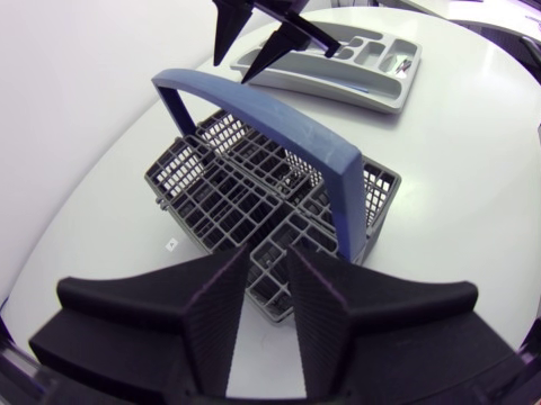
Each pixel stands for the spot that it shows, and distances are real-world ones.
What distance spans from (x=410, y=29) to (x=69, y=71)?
0.916m

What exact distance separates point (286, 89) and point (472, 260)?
43.4 cm

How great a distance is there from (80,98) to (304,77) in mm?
501

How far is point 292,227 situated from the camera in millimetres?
191

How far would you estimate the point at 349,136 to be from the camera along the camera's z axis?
0.377 metres

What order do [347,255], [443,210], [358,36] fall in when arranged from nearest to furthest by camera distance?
[347,255], [443,210], [358,36]

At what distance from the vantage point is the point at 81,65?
0.397 metres

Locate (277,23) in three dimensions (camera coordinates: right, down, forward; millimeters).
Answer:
(27, -619, 725)

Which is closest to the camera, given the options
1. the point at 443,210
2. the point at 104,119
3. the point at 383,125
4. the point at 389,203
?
the point at 389,203

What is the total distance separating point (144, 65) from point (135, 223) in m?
0.426

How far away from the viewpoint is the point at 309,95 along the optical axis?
453 millimetres

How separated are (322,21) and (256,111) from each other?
613 millimetres

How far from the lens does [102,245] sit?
1.245 ft

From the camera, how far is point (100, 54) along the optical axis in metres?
0.422

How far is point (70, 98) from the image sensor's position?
0.410m

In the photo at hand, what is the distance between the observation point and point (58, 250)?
403 mm

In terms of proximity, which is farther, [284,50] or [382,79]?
[382,79]

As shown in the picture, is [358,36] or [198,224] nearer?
[198,224]

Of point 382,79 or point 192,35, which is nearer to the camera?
point 382,79

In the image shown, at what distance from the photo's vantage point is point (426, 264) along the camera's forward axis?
0.251m

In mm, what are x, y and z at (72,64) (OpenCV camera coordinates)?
(-441, -296, 376)

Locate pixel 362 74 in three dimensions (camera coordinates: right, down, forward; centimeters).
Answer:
(17.3, -23.6, 41.2)

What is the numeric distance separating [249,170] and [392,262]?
0.191 meters
